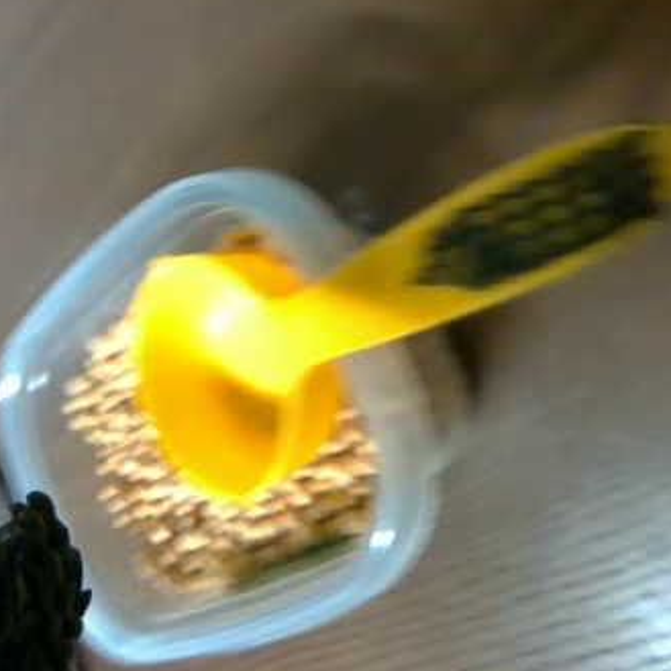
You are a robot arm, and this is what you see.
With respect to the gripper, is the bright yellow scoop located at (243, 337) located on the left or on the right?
Pretty sure it's left.

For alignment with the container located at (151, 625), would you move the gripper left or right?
Hmm, left.

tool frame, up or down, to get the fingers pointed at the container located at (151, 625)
Go down.

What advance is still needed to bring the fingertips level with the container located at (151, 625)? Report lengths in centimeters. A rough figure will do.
7 centimeters more.

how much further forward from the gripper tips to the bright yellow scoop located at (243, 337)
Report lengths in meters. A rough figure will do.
0.08 meters.

